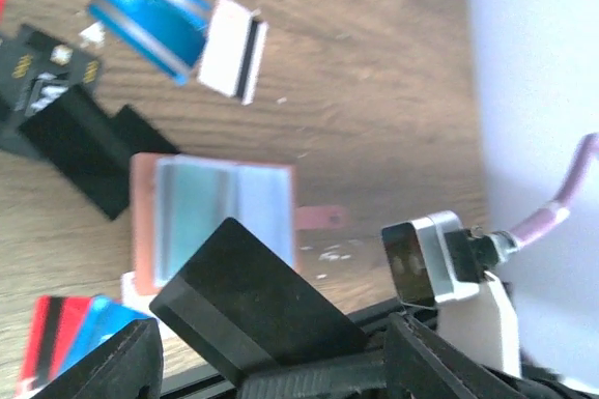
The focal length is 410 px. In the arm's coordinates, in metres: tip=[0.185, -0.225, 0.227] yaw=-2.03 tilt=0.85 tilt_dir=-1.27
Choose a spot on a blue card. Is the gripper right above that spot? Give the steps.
Blue card: pixel (107, 316)
Spot straight below the gripper: (60, 275)
Offset right in the image ~ 0.030 m
Offset up in the image ~ -0.030 m
Image right, in the arm's axes = (cos(yaw), sin(yaw)) = (cos(-2.03), sin(-2.03)) = (-0.443, -0.896)
Image up, in the arm's axes = (-sin(yaw), cos(yaw)) = (0.896, -0.443)
Move = offset right * image right + offset up * image up = 0.030 * (-0.443, -0.896) + (-0.030) * (0.896, -0.443) = (-0.040, -0.014) m
Goal = tip + move = (0.185, -0.225) + (-0.040, -0.014) = (0.145, -0.239) m
Distance to move = sqrt((-0.040)**2 + (-0.014)**2) = 0.042 m
Lined up (within 0.02 m)? 0.042 >= 0.02, so no
